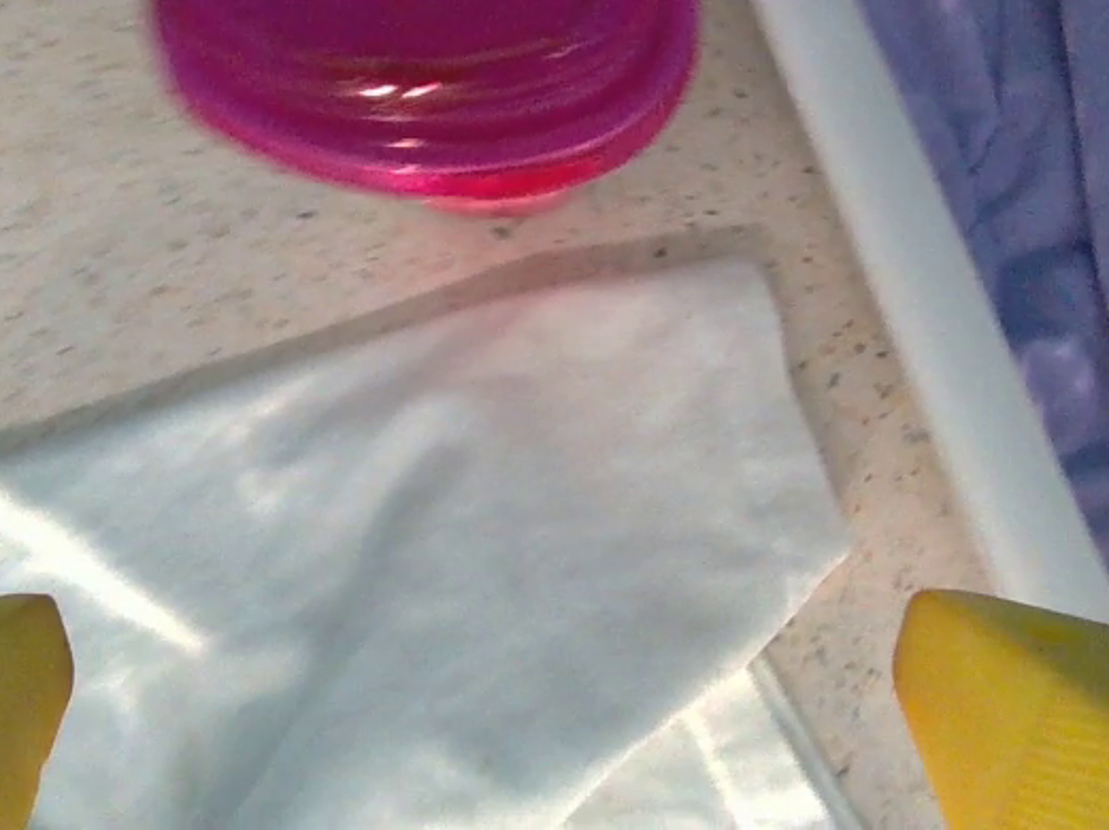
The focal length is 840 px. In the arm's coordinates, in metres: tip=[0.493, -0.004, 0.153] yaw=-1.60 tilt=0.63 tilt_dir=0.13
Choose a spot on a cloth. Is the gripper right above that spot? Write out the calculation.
Cloth: pixel (456, 569)
Where the gripper would land: (536, 535)
Offset right in the image ≈ -0.023 m
Offset up in the image ≈ -0.009 m
Image right, in the arm's axes = (cos(yaw), sin(yaw)) = (cos(-1.60), sin(-1.60)) = (-0.029, -1.000)
Image up, in the arm's axes = (-sin(yaw), cos(yaw)) = (1.000, -0.029)
Move = offset right × image right + offset up × image up = -0.023 × (-0.029, -1.000) + (-0.009) × (1.000, -0.029) = (-0.008, 0.023) m
Target = tip + move = (0.493, -0.004) + (-0.008, 0.023) = (0.485, 0.019) m
Length of the move = √((-0.008)² + 0.023²) = 0.024 m
Lined up (within 0.02 m)? 0.024 ≥ 0.02, so no
